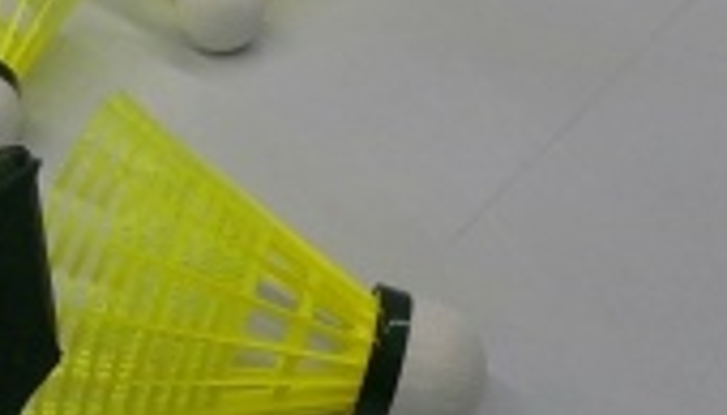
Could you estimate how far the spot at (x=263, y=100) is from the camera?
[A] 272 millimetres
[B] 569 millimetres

[A] 272 millimetres

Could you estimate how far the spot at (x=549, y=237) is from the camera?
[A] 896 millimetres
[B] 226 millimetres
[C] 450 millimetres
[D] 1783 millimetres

[B] 226 millimetres

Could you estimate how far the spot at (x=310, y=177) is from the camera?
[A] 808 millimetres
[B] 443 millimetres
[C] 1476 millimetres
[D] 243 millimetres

[D] 243 millimetres

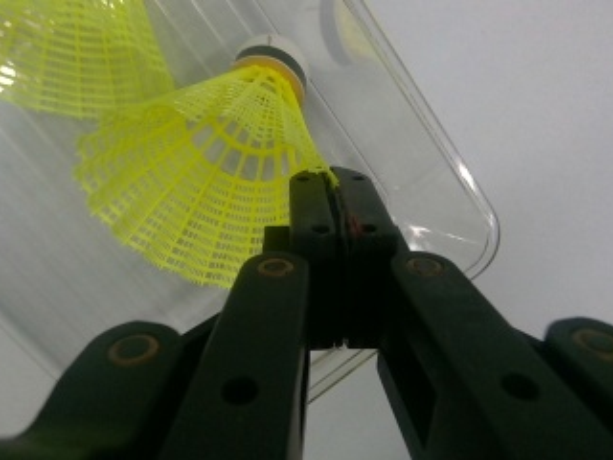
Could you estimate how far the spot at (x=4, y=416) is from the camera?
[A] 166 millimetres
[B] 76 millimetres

[A] 166 millimetres

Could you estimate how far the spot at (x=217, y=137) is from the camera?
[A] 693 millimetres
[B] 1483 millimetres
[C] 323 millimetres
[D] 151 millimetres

[D] 151 millimetres

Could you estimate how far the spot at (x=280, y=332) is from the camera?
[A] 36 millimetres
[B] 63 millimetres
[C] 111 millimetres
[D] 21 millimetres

[B] 63 millimetres

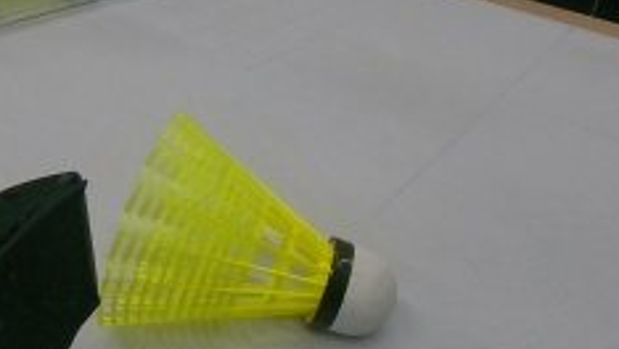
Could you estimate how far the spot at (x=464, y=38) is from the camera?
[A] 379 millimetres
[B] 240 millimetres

[A] 379 millimetres

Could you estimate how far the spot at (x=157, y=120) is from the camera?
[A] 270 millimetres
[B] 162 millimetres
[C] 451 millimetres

[A] 270 millimetres

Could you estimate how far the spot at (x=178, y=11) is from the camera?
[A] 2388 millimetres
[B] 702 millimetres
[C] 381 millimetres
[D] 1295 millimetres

[C] 381 millimetres

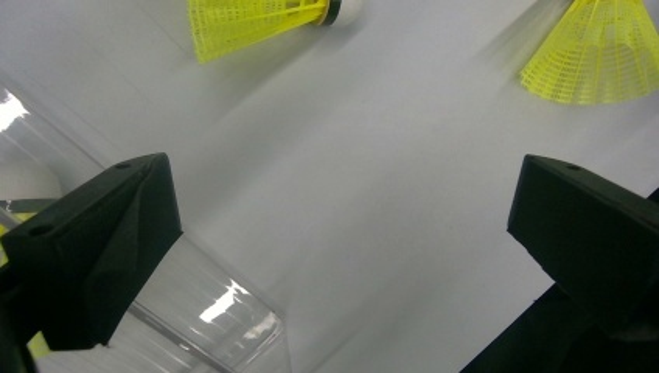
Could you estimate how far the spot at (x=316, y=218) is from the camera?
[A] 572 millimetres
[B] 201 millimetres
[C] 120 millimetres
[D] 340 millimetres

[B] 201 millimetres

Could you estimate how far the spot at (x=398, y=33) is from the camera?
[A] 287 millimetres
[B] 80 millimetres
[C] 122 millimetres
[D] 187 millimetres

[D] 187 millimetres

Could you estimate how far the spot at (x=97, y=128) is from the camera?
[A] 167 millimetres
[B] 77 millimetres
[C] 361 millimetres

[A] 167 millimetres

